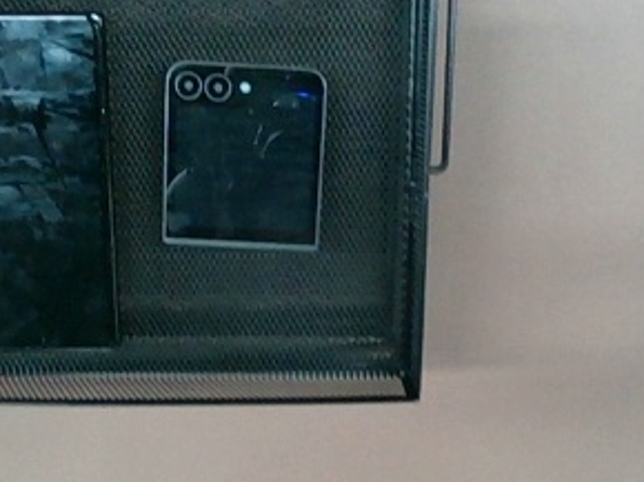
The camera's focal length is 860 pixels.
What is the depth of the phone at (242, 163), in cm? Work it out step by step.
True size ~ 8.1 cm
Endpoints: (238, 248), (248, 68)
Size in pixels = sqrt((248 - 238)**2 + (248 - 68)**2) = 180 px
Distance from the camera = focal length * true size / size in pixels = 860 * 8.1 / 180 = 38.7 cm
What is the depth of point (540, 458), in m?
0.575
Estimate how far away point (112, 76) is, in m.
0.389
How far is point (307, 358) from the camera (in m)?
0.444
